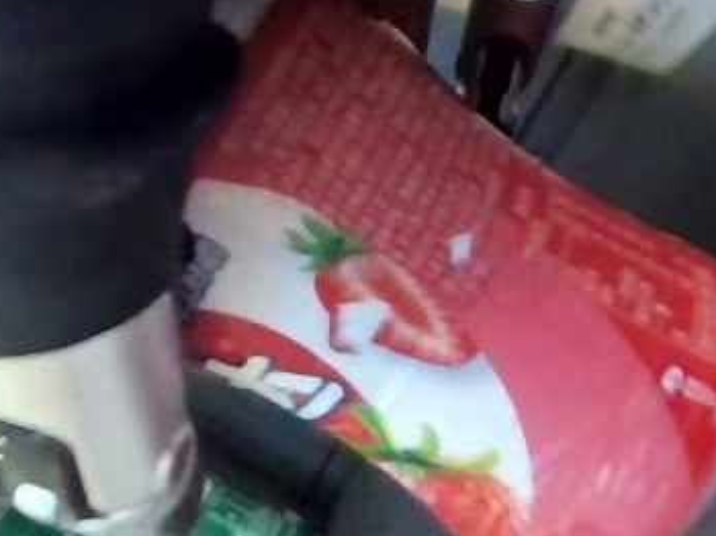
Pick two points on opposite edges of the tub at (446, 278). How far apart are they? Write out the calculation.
Real size ≈ 5.3 cm
Edge pixels: (331, 434), (535, 158)
Apparent size = sqrt((535 - 331)^2 + (434 - 158)^2) = 343 px
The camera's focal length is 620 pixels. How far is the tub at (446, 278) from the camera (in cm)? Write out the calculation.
Depth = focal length * real size / apparent size = 620 * 5.3 / 343 = 9.6 cm
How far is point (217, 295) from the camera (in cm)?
8.6
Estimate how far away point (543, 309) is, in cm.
8.9
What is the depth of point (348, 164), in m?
0.086
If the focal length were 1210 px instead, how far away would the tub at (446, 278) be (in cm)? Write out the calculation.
Depth = focal length * real size / apparent size = 1210 * 5.3 / 343 = 18.7 cm
